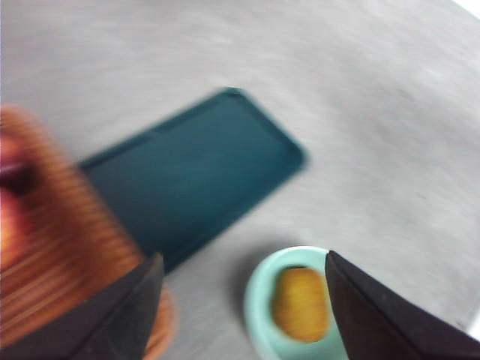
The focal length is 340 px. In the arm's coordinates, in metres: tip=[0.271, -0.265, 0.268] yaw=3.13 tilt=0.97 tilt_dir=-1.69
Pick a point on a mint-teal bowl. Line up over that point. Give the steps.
Mint-teal bowl: at (274, 345)
Spot straight below the gripper: (208, 357)
Error right in the image ≈ 0.066 m
Error up in the image ≈ 0.013 m
Image right, in the arm's axes = (cos(yaw), sin(yaw)) = (cos(3.13), sin(3.13)) = (-1.000, 0.012)
Image up, in the arm's axes = (-sin(yaw), cos(yaw)) = (-0.012, -1.000)
Move = error right × image right + error up × image up = 0.066 × (-1.000, 0.012) + 0.013 × (-0.012, -1.000) = (-0.066, -0.012) m
Goal = tip + move = (0.271, -0.265) + (-0.066, -0.012) = (0.205, -0.277) m
Length of the move = √((-0.066)² + (-0.012)²) = 0.067 m
Already lined up (within 0.02 m)? 0.067 ≥ 0.02, so no
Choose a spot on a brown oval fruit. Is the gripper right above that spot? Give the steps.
Brown oval fruit: at (301, 299)
Spot straight below the gripper: (208, 357)
Error right in the image ≈ 0.082 m
Error up in the image ≈ 0.045 m
Image right, in the arm's axes = (cos(yaw), sin(yaw)) = (cos(3.13), sin(3.13)) = (-1.000, 0.012)
Image up, in the arm's axes = (-sin(yaw), cos(yaw)) = (-0.012, -1.000)
Move = error right × image right + error up × image up = 0.082 × (-1.000, 0.012) + 0.045 × (-0.012, -1.000) = (-0.083, -0.044) m
Goal = tip + move = (0.271, -0.265) + (-0.083, -0.044) = (0.188, -0.309) m
Length of the move = √((-0.083)² + (-0.044)²) = 0.094 m
Lined up (within 0.02 m)? 0.094 ≥ 0.02, so no
